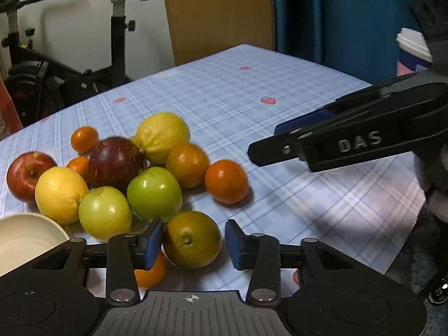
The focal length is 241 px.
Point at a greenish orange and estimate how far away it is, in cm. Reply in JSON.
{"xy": [192, 239], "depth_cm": 13.6}
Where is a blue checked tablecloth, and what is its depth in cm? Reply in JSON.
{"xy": [261, 105], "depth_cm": 34.9}
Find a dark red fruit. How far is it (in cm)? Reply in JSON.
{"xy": [116, 161], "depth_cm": 21.1}
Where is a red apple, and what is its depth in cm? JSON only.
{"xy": [29, 170], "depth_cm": 22.0}
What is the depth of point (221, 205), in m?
0.22
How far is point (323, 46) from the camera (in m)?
0.53
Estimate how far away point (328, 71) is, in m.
0.45
